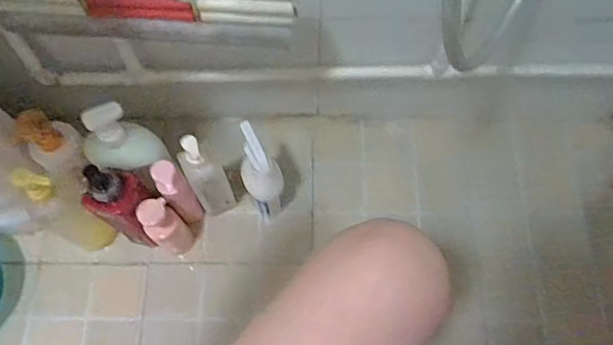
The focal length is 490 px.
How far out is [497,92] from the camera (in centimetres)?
93.3

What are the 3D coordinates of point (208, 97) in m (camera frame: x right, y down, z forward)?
(-0.191, -0.144, 0.959)

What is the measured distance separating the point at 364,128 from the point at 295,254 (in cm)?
31.4

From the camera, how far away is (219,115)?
971 mm

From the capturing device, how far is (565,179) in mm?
926

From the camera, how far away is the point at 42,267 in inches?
34.71

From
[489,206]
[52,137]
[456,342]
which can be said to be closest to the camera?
[52,137]

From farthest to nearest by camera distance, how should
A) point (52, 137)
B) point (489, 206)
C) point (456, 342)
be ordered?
point (489, 206)
point (456, 342)
point (52, 137)

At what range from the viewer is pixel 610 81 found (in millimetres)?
879

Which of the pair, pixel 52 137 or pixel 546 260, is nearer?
pixel 52 137

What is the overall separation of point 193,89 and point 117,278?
38.0 cm

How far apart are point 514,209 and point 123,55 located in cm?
74.2

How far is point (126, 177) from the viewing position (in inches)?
28.97

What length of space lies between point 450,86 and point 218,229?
0.520 meters

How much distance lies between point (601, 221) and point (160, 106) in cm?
84.1

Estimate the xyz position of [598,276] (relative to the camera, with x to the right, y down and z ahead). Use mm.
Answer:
(492, 177, 821)

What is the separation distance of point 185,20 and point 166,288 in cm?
47.1

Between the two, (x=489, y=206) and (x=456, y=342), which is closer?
(x=456, y=342)

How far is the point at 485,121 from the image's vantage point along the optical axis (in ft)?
3.121

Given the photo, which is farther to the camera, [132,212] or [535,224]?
[535,224]

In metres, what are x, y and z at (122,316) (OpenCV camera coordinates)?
(-0.319, 0.251, 0.836)

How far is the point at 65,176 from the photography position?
78.2 cm

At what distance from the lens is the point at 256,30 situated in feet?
2.034
